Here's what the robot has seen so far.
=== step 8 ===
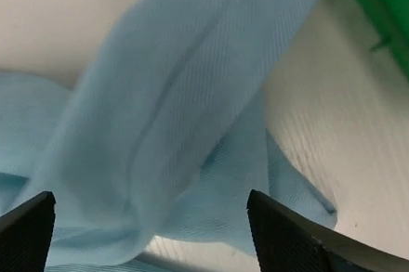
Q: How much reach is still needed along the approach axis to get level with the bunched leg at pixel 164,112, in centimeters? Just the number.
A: 5.6
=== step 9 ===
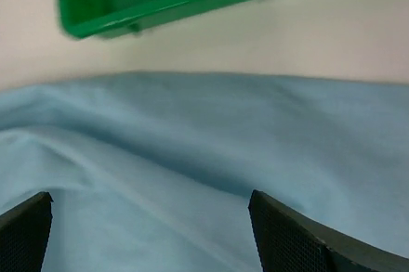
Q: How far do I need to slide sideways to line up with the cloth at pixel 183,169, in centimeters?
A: 3.3 right
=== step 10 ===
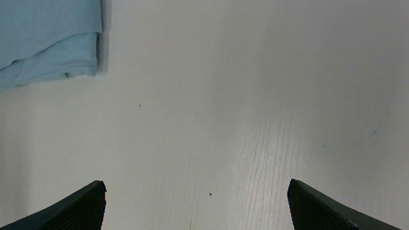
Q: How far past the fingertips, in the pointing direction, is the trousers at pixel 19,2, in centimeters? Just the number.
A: 33.3
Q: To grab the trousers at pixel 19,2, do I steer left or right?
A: left
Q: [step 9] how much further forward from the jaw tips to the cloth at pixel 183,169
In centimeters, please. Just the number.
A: 14.0
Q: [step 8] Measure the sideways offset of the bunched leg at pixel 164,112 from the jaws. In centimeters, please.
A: 0.8 right
